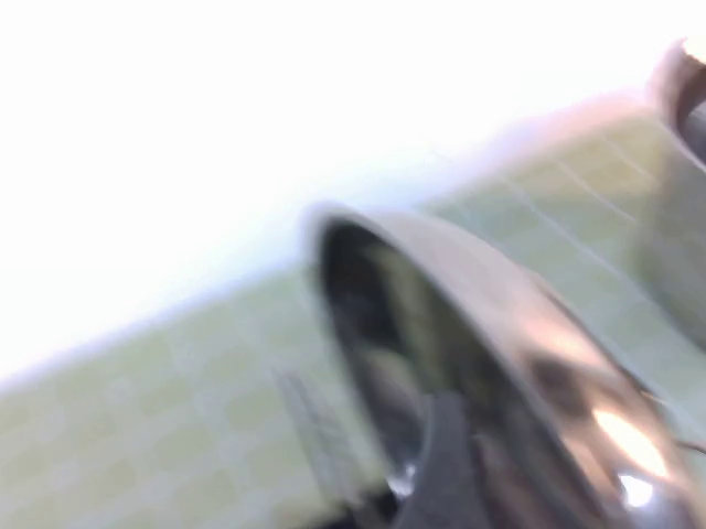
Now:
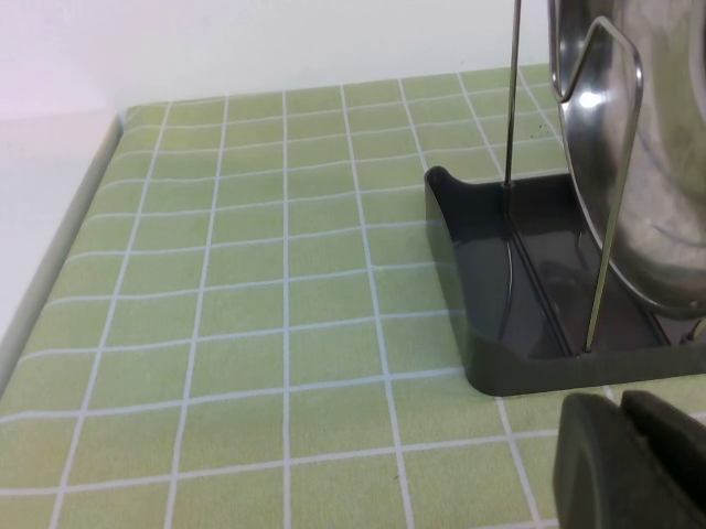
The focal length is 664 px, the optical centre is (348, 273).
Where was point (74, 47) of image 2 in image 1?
out of view
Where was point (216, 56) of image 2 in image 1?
out of view
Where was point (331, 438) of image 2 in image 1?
out of view
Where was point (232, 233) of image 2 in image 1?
out of view
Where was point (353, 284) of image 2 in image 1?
out of view
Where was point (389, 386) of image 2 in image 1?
out of view
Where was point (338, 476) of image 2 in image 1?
out of view
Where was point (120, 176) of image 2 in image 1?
out of view
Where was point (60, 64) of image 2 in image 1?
out of view
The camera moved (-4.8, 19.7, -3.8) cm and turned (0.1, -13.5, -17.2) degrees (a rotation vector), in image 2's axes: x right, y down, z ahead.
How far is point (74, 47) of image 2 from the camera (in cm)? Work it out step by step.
Same point in image 1: out of view, so can't triangulate
Depth ≈ 58.3 cm
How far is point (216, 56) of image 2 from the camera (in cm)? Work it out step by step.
Same point in image 1: out of view, so can't triangulate
Depth ≈ 58.9 cm
